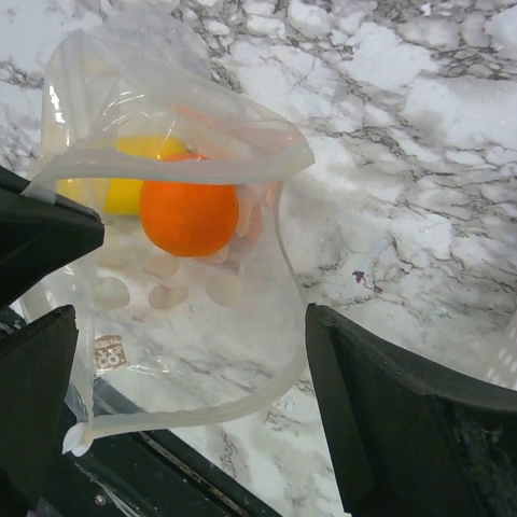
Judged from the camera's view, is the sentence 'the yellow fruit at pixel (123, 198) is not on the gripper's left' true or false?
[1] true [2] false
2
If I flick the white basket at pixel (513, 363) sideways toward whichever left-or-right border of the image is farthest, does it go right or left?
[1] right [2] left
2
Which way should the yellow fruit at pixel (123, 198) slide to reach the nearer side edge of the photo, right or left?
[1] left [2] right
1
